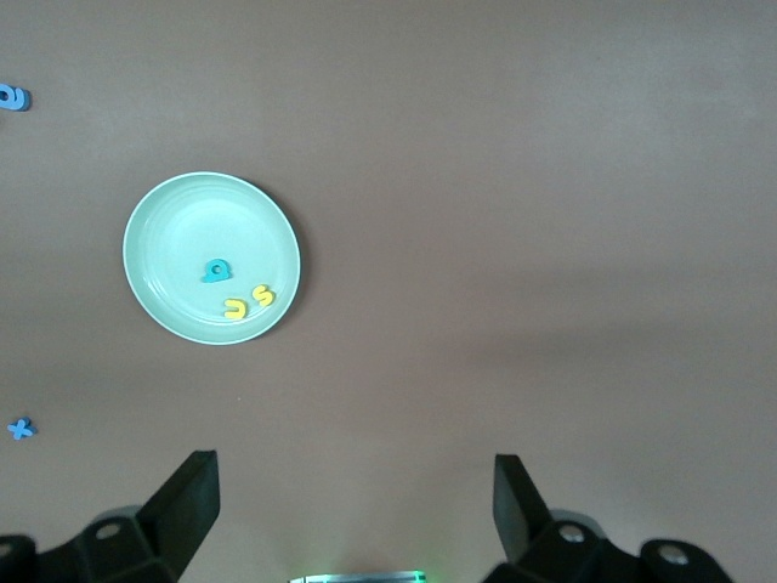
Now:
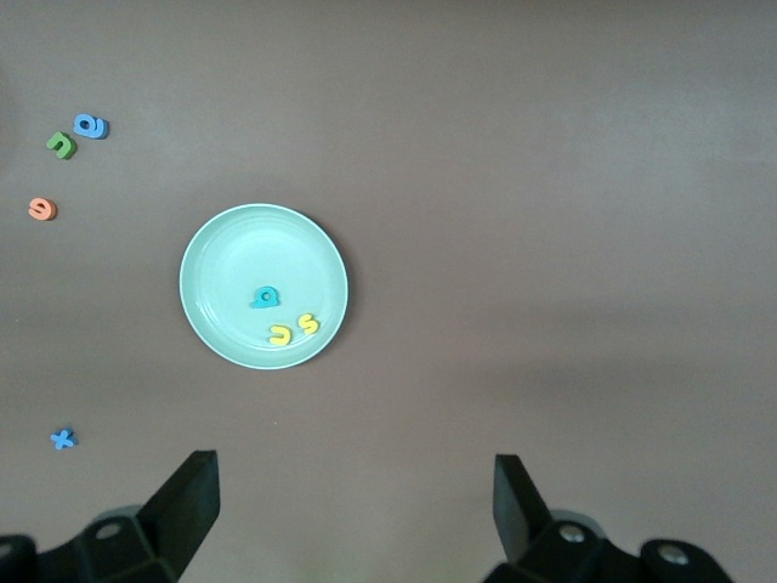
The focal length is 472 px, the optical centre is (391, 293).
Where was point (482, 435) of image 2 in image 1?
[450, 398]
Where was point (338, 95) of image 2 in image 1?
[274, 51]
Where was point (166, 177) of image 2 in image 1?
[100, 150]
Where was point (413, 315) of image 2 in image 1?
[371, 280]
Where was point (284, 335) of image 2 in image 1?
[239, 309]
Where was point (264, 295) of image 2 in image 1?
[214, 269]
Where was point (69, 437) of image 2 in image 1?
[27, 427]
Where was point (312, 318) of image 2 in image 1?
[267, 290]
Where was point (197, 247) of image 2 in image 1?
[138, 221]
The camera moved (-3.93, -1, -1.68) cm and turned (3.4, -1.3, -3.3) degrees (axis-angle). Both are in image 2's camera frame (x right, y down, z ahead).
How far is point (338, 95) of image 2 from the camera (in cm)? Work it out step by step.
In image 1: (274, 51)
Lens distortion: small
Without the rotation = (274, 51) rotated by (-3.4, 1.3, 3.3) degrees = (301, 81)
Shift in x = 301 − 338 = -37 px
Pixels from centre = 301 − 391 = -90 px
Depth = (focal length × move right − pixels from centre × move ahead) ÷ shift = (472 × (-3.93) − (-90) × (-1.68)) ÷ (-37) = (-1854.96 − 151.2) ÷ (-37) = -2006.16 ÷ (-37) = 54.2 cm
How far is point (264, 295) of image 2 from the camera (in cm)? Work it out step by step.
In image 1: (214, 269)
Lens distortion: small
Without the rotation = (214, 269) rotated by (-3.4, 1.3, 3.3) degrees = (227, 287)
Shift in x = 227 − 264 = -37 px
Pixels from centre = 227 − 391 = -164 px
Depth = (focal length × move right − pixels from centre × move ahead) ÷ shift = (472 × (-3.93) − (-164) × (-1.68)) ÷ (-37) = (-1854.96 − 275.52) ÷ (-37) = -2130.48 ÷ (-37) = 57.6 cm
